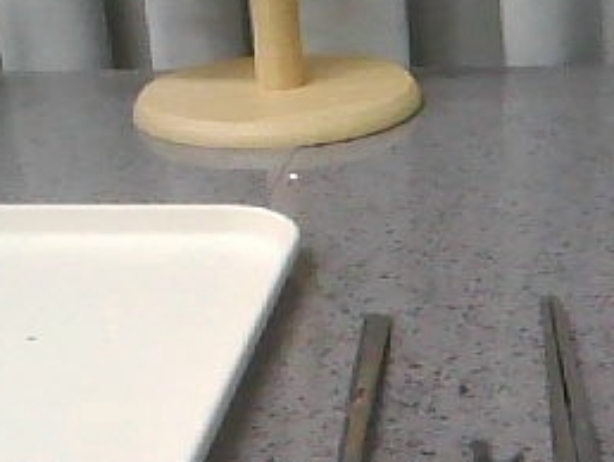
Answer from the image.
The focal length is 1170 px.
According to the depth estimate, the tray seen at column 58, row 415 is 34.0 centimetres from the camera.
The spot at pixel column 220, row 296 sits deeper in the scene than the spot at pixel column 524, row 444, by 10.1 centimetres.
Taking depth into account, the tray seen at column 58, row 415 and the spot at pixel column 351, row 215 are 17.1 centimetres apart.
